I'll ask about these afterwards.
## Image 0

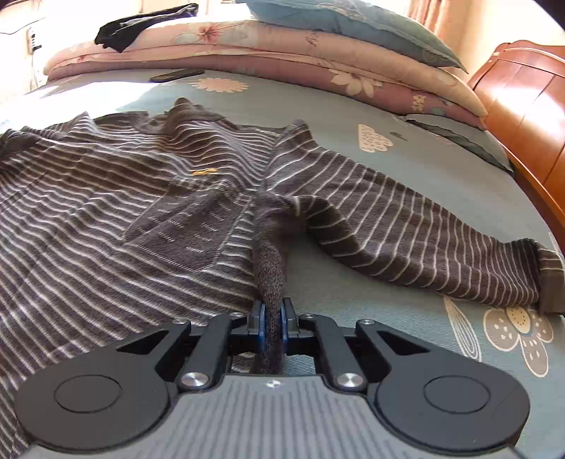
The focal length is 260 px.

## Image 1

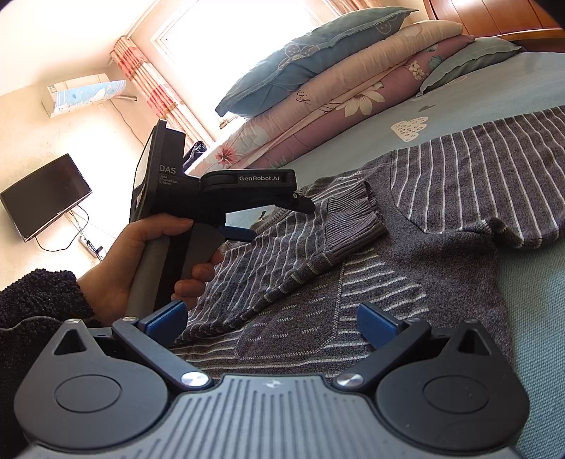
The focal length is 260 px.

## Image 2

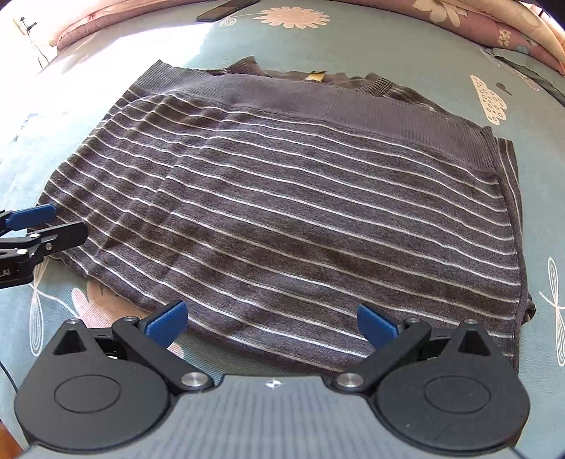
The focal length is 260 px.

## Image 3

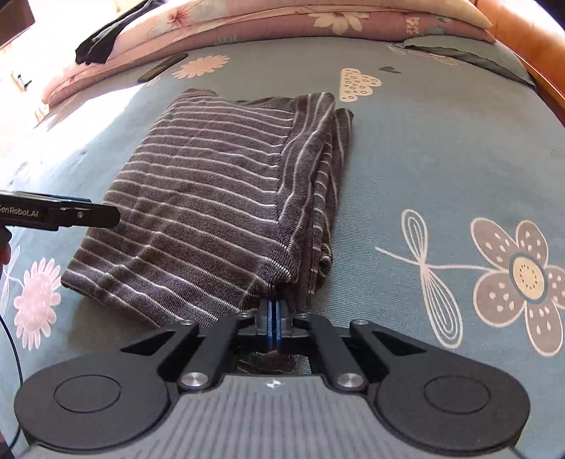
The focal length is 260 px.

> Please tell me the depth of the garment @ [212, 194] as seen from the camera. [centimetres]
22.8 cm.
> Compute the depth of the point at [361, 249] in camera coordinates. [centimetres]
21.2 cm.
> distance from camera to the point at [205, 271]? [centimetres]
19.7 cm.
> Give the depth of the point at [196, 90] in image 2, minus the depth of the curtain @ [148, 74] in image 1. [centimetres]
-185.2 cm.
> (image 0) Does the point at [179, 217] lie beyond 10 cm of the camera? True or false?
True.
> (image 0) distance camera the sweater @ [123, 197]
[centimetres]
23.4 cm.
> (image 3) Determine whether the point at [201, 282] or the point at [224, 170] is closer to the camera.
The point at [201, 282].
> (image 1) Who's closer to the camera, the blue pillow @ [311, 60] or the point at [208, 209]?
The point at [208, 209].
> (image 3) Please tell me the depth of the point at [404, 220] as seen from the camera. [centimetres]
21.9 cm.
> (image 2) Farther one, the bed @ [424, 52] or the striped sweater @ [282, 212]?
The bed.
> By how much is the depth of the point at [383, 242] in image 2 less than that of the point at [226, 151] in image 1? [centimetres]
66.7 cm.
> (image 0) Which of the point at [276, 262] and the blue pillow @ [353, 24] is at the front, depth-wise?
The point at [276, 262].
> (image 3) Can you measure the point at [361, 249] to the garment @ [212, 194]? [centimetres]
13.8 cm.
